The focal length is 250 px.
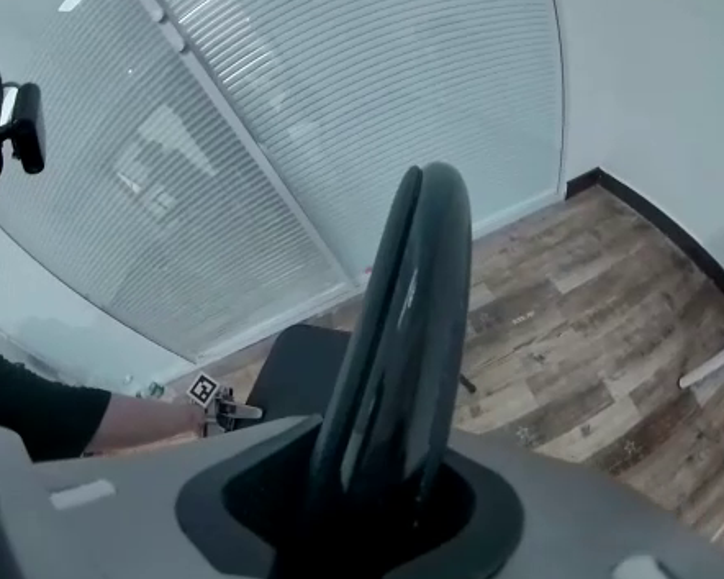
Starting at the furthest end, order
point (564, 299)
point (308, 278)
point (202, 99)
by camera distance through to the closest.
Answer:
point (308, 278) → point (564, 299) → point (202, 99)

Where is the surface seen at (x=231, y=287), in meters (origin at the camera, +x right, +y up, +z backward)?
(-0.593, 0.010, -1.050)

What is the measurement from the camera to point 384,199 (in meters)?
0.894

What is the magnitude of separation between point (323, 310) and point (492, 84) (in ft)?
3.819

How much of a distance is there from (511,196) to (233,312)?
4.731ft

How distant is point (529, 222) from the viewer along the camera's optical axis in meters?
1.039

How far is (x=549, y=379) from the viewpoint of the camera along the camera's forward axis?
67.4 centimetres

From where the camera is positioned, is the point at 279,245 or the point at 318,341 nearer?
the point at 318,341

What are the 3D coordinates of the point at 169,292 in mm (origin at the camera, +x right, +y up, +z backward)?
(-899, -10, -984)

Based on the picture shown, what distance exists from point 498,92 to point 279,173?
0.802 m

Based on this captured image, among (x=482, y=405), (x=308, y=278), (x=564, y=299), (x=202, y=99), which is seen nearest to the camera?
(x=202, y=99)

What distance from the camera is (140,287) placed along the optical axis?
922 millimetres

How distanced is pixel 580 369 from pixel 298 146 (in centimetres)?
116.8

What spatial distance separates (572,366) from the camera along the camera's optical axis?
2.166 feet

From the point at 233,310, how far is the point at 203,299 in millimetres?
156

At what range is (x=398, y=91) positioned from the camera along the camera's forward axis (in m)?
0.634

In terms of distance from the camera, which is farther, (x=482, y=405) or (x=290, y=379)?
(x=482, y=405)

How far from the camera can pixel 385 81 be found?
60.7 centimetres

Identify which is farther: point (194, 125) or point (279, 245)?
point (279, 245)

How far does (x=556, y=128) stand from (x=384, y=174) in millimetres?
778

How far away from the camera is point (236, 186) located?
0.746 m

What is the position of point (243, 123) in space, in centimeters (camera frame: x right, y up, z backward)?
(-34.3, 48.4, -60.4)

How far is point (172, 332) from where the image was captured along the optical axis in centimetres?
117.3
